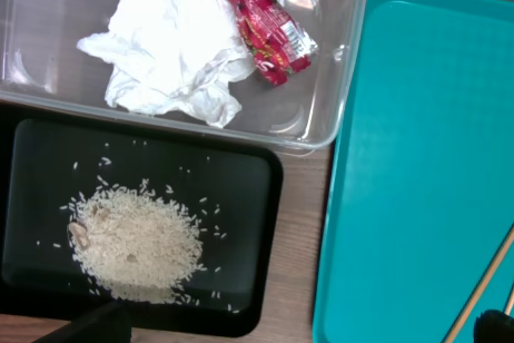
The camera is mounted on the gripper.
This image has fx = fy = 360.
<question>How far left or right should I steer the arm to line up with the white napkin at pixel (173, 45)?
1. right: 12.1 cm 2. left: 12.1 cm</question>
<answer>2</answer>
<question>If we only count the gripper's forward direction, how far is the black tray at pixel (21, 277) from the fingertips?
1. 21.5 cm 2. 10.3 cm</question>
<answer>1</answer>
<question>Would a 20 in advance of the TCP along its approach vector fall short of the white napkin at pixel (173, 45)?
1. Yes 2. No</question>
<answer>2</answer>
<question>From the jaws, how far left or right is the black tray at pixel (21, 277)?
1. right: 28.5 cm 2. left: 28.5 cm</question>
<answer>2</answer>
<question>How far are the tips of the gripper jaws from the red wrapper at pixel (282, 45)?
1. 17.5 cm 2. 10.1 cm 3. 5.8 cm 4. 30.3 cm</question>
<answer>4</answer>
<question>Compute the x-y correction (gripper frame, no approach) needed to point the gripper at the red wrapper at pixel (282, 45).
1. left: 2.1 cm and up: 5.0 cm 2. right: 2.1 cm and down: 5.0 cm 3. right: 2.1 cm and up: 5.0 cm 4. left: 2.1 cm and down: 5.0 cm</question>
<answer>1</answer>
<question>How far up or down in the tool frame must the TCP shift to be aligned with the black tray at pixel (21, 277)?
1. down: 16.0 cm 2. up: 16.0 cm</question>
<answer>1</answer>
